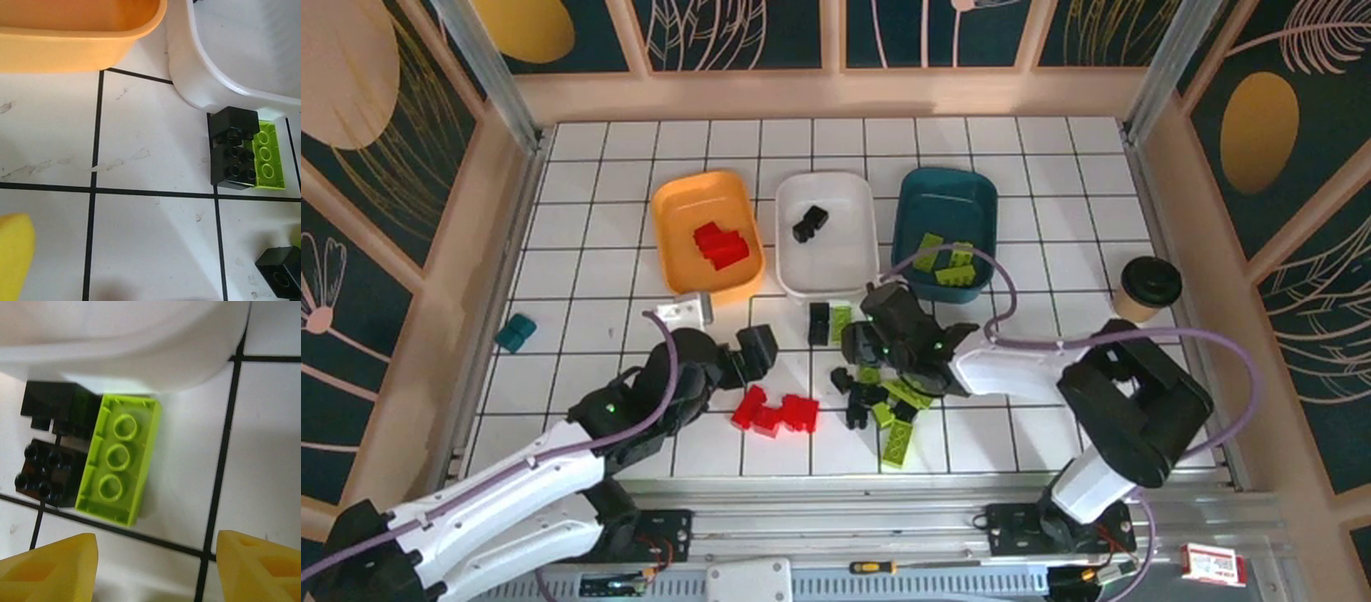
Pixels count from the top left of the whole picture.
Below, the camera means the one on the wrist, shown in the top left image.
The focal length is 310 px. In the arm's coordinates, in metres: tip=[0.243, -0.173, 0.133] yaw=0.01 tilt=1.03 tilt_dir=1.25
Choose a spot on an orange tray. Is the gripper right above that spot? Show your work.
Orange tray: pixel (50, 38)
Going straight down, the gripper lands at: (89, 252)
Error right in the image ≈ -0.050 m
Error up in the image ≈ 0.102 m
Image right, in the arm's axes = (cos(yaw), sin(yaw)) = (cos(0.01), sin(0.01)) = (1.000, 0.010)
Image up, in the arm's axes = (-sin(yaw), cos(yaw)) = (-0.010, 1.000)
Move = error right × image right + error up × image up = -0.050 × (1.000, 0.010) + 0.102 × (-0.010, 1.000) = (-0.051, 0.101) m
Goal = tip + move = (0.243, -0.173) + (-0.051, 0.101) = (0.192, -0.072) m
Distance to move = √((-0.051)² + 0.101²) = 0.113 m
Lined up (within 0.02 m)? 0.113 ≥ 0.02, so no
